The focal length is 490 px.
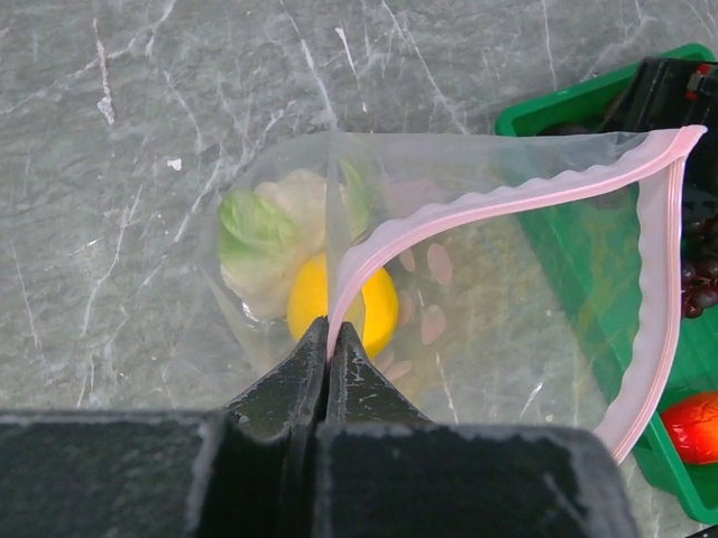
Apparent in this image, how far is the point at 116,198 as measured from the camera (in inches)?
15.94

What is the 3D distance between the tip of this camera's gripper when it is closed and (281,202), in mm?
191

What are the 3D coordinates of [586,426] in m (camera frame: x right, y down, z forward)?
(0.205, 0.142, 0.434)

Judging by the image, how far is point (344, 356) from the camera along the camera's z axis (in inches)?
4.30

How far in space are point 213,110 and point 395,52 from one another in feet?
0.615

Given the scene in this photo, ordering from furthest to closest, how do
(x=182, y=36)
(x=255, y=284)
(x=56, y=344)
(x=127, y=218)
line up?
(x=182, y=36)
(x=127, y=218)
(x=56, y=344)
(x=255, y=284)

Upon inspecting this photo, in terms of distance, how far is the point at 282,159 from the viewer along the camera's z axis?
0.434 metres

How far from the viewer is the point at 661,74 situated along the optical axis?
0.291m

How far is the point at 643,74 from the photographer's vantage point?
0.300m

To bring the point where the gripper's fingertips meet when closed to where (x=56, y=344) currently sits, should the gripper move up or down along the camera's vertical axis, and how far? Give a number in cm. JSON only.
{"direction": "down", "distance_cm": 4.1}

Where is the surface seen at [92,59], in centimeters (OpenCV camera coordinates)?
(-23.7, -18.6, 42.6)

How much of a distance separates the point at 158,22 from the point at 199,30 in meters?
0.037

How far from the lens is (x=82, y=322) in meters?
0.381

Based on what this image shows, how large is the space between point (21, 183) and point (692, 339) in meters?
0.623

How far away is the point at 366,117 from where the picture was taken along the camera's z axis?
0.460 metres

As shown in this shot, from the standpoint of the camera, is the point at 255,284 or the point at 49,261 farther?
the point at 49,261

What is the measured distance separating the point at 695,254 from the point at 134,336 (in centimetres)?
51.3

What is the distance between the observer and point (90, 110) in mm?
416

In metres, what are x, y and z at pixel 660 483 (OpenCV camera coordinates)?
(0.260, 0.185, 0.414)

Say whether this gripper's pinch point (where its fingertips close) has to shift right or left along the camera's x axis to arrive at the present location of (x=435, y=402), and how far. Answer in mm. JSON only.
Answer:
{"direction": "right", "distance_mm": 73}

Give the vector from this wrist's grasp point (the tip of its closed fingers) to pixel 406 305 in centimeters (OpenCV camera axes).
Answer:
(4.9, 1.4, 28.0)

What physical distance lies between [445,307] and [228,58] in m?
0.305

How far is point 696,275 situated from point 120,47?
22.34 inches

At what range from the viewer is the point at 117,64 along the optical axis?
429mm

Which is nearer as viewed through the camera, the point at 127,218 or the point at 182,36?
the point at 127,218

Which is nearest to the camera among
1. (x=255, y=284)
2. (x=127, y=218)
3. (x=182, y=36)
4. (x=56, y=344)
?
(x=255, y=284)
